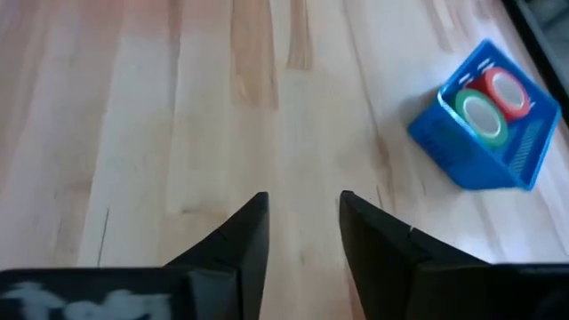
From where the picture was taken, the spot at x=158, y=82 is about 0.231 m away.
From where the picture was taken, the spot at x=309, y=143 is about 0.256 m away.
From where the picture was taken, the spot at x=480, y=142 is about 0.248 m away.
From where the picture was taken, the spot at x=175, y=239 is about 0.190 m away.
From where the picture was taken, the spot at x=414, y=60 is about 0.359 m away.
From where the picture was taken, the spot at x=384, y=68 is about 0.334 m away.
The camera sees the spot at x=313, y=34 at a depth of 0.316 m.
